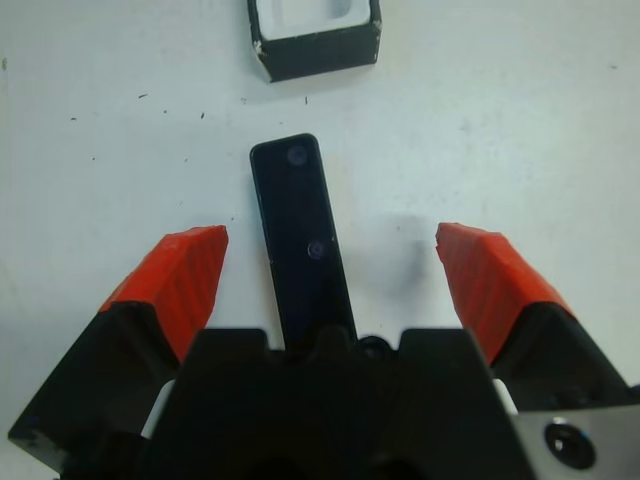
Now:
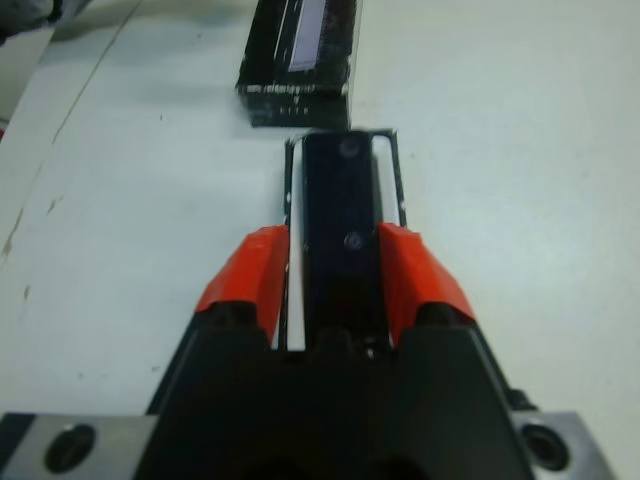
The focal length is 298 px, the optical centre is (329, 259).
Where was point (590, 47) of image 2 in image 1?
out of view
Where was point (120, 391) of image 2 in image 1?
[107, 120]
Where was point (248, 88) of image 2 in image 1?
out of view
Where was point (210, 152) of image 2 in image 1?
out of view
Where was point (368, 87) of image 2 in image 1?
out of view
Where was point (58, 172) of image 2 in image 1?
out of view
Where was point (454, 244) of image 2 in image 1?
out of view
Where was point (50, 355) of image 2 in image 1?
[32, 104]
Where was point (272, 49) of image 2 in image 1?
out of view
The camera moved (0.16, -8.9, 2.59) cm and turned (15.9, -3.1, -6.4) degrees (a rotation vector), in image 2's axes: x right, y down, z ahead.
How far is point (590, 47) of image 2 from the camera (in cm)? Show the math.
Same point in image 1: out of view, so can't triangulate
Estimated depth ≈ 16.0 cm
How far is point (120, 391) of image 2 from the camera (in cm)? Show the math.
Same point in image 1: (107, 120)
Lens distortion: small
With the camera's turn undone = (107, 120) rotated by (-15.9, 3.1, 6.4) degrees = (160, 195)
Disparity in y = 195 - 391 = -196 px
Pixels from centre = 195 - 259 = -64 px
Depth = (focal length * move down - pixels from centre * move ahead) / disparity = (298 * (-8.9) - (-64) * 2.59) / (-196) = (-2652.2 - (-165.76)) / (-196) = -2486.44 / (-196) = 12.7 cm
